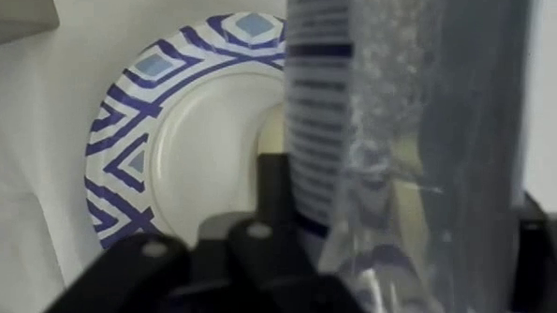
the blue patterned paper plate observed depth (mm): 333
